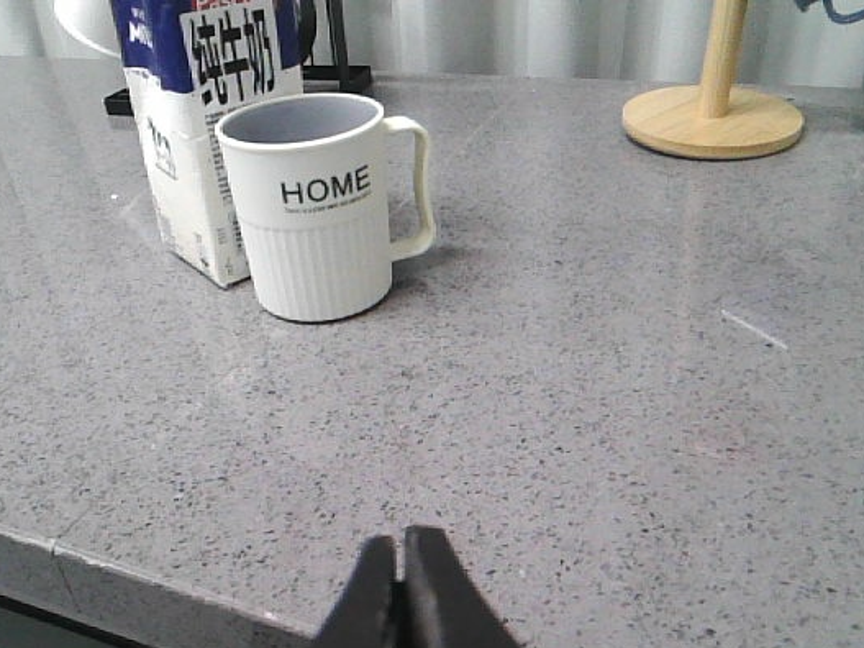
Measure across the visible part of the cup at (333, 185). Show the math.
True size ≈ 11.6 cm
Opposite edges: (311, 95), (365, 311)
Size in the image = √((365 - 311)² + (311 - 95)²) = 223 px
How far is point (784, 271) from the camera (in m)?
0.43
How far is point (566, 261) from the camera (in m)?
0.46
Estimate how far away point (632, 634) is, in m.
0.26
